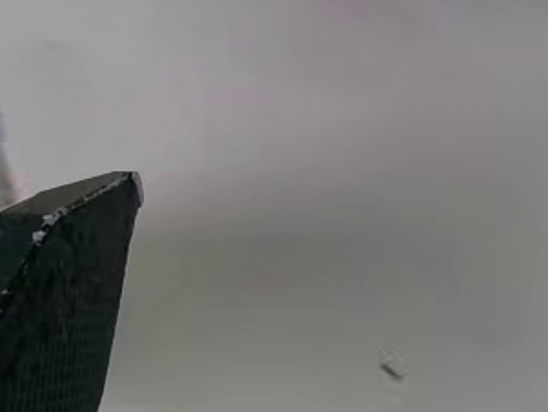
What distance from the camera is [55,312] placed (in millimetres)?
76

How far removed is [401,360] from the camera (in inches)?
8.78

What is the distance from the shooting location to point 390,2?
0.987ft

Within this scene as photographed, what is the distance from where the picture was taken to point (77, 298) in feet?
0.267

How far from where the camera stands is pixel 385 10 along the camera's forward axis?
29.9cm

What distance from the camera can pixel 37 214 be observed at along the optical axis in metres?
0.079

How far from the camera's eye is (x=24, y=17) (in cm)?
29.1
